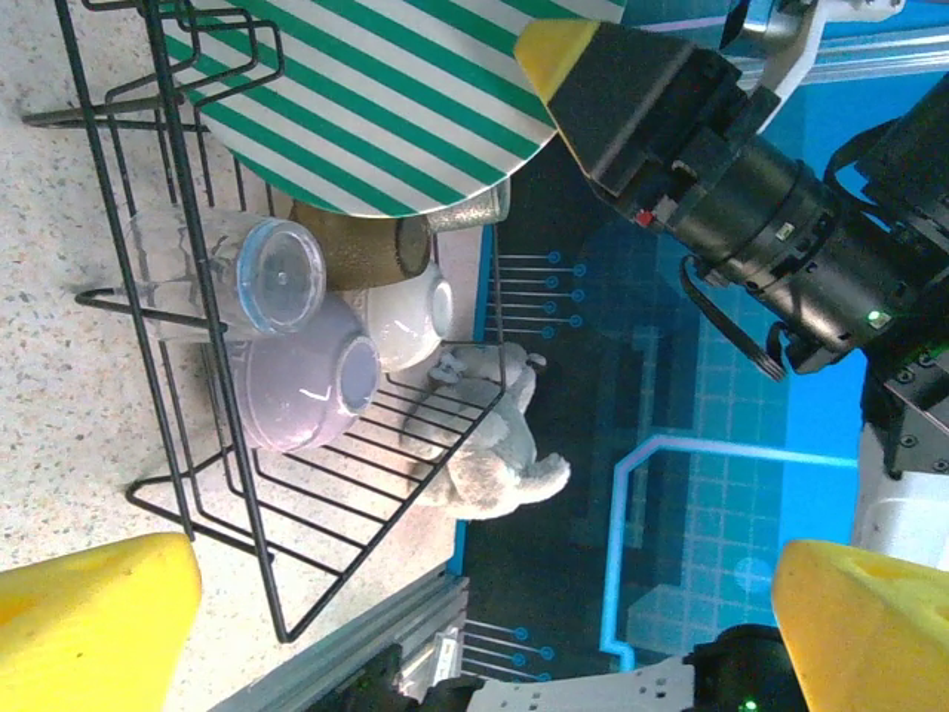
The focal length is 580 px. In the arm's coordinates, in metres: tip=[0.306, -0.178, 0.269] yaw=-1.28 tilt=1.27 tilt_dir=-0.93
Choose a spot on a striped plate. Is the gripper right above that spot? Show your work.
Striped plate: pixel (404, 110)
Where the gripper would land: left of the picture
Gap right in the picture ≈ 0.200 m
Gap up in the picture ≈ 0.132 m
Picture right, in the arm's axes = (cos(yaw), sin(yaw)) = (cos(-1.28), sin(-1.28)) = (0.287, -0.958)
Picture up, in the arm's axes = (-sin(yaw), cos(yaw)) = (0.958, 0.287)
Move = gap right × picture right + gap up × picture up = 0.200 × (0.287, -0.958) + 0.132 × (0.958, 0.287) = (0.184, -0.154) m
Target = tip + move = (0.306, -0.178) + (0.184, -0.154) = (0.490, -0.332) m
Length of the move = √(0.184² + (-0.154)²) = 0.240 m
Lined up (within 0.02 m)? 0.240 ≥ 0.02, so no
